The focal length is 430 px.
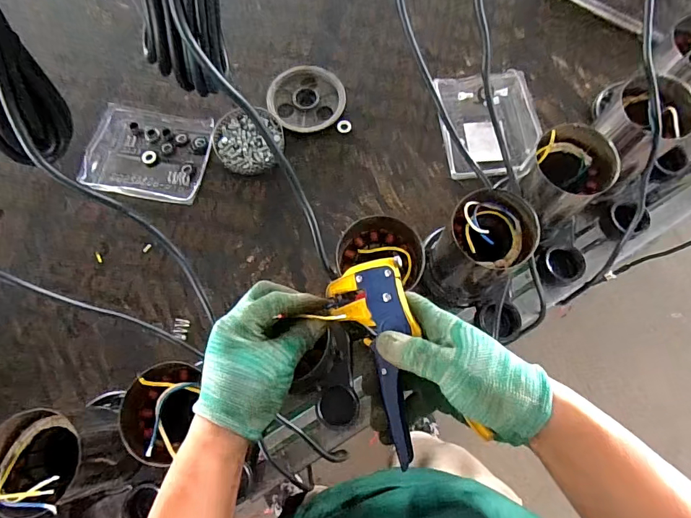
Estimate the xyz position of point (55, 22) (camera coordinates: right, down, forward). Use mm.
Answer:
(-533, -434, 793)

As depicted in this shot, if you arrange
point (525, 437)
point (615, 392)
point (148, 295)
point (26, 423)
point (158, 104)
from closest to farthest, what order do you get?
1. point (525, 437)
2. point (26, 423)
3. point (148, 295)
4. point (158, 104)
5. point (615, 392)

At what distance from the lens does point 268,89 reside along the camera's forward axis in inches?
27.47

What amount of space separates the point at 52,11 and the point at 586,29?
0.948 meters

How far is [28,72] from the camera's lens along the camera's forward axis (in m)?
0.282

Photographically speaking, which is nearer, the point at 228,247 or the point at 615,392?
the point at 228,247

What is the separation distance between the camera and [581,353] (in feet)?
4.191

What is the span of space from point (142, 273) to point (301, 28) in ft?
1.603

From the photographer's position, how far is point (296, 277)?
0.619 m

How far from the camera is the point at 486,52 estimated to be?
16.55 inches

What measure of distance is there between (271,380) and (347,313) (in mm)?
84

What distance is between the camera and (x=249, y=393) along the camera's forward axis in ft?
1.101

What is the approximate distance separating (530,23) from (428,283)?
0.514 metres

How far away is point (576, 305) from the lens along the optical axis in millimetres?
1298

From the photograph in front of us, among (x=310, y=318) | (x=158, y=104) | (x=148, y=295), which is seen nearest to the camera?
(x=310, y=318)

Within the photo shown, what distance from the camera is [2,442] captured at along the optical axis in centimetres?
41.6

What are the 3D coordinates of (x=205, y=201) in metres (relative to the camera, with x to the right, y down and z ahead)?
(-0.212, -0.086, 0.652)

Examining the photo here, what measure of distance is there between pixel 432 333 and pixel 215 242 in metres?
0.398

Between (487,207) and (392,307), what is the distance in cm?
19.8

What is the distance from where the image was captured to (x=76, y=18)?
2.673 feet

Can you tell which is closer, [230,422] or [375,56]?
[230,422]

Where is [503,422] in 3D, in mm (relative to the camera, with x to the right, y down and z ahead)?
(111, 115, 305)
